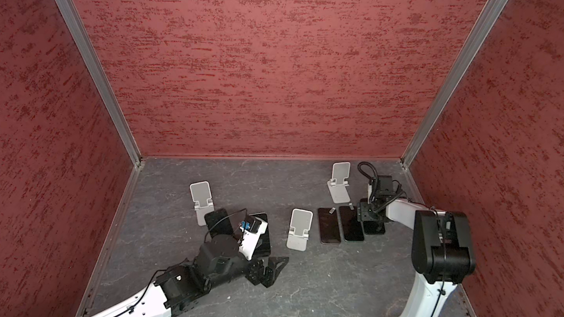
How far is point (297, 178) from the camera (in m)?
1.17
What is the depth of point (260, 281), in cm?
64.0
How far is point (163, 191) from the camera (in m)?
1.12
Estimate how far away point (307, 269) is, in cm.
92.0
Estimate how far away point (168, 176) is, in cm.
117.6
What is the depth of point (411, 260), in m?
0.60
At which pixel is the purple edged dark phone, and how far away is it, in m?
(329, 229), 1.008 m
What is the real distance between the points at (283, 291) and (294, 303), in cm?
4.9
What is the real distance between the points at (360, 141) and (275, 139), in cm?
36.0
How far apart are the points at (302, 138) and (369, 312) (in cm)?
68.1
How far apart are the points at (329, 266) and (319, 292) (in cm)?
9.4
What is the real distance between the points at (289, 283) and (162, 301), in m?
0.48
